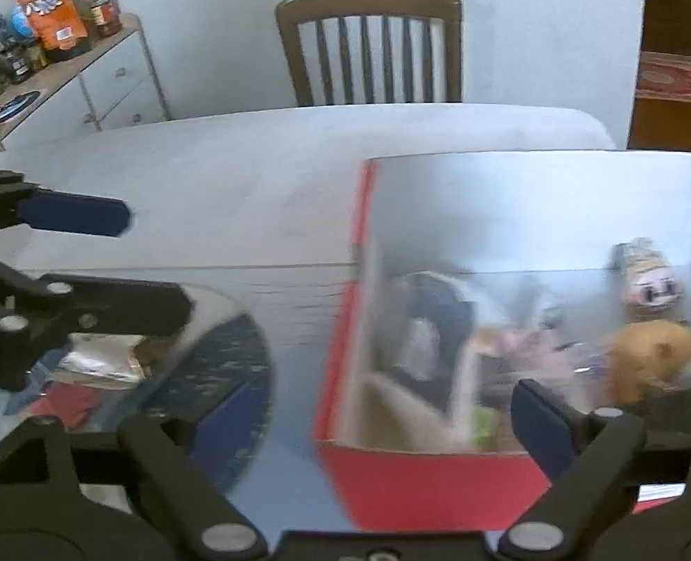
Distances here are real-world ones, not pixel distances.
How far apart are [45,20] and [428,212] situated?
1.189m

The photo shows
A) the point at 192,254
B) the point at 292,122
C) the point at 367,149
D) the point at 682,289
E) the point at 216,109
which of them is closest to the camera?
the point at 682,289

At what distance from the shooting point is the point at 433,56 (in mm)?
1102

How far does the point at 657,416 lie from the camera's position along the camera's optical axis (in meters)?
0.242

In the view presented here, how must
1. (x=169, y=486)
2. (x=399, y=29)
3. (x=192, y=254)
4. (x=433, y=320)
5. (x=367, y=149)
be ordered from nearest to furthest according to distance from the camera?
(x=169, y=486)
(x=433, y=320)
(x=192, y=254)
(x=367, y=149)
(x=399, y=29)

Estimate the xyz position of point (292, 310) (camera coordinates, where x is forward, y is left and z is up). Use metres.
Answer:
(0.401, 0.041, -0.023)

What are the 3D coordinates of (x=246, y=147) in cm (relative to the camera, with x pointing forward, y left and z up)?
(60.1, 11.9, 15.8)

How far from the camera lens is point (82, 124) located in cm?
103.5

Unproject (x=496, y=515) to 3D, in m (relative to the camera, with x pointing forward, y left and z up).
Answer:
(0.234, -0.074, -0.119)

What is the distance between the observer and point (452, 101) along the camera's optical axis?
1.130 metres

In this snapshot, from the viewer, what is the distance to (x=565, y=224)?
1.150 feet

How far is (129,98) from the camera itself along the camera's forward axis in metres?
1.208

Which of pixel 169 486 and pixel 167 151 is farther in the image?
pixel 167 151

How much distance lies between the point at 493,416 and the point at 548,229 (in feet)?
0.500

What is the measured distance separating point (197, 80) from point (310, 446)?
125.6cm

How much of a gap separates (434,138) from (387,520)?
418 mm

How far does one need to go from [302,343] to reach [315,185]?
0.661ft

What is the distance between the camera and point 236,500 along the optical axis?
0.292 meters

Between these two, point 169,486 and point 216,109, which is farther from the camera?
point 216,109

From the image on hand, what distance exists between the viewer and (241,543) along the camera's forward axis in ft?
0.186

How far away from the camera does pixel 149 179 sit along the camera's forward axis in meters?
0.591

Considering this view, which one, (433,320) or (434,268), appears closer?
(433,320)

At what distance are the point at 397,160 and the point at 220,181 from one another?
28.3cm
